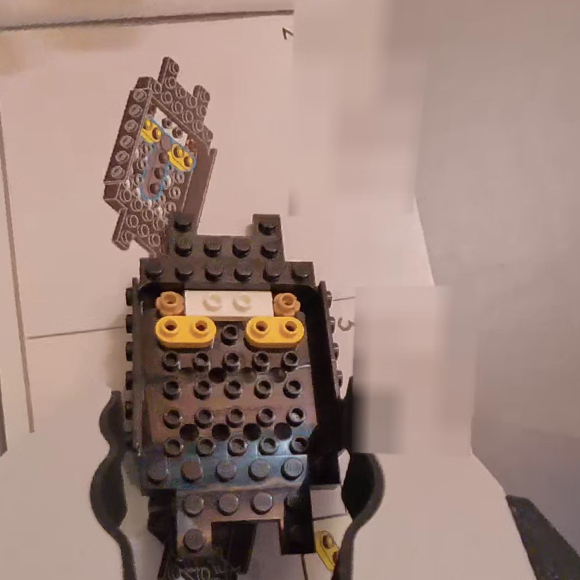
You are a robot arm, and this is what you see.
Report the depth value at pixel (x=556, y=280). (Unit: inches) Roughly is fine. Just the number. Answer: 7
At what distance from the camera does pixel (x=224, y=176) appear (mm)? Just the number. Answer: 180
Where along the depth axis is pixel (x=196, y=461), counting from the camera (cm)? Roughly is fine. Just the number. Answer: 13
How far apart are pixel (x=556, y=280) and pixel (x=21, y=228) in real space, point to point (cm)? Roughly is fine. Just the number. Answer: 16
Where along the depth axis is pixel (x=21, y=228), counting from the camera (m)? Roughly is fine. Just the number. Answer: 0.16
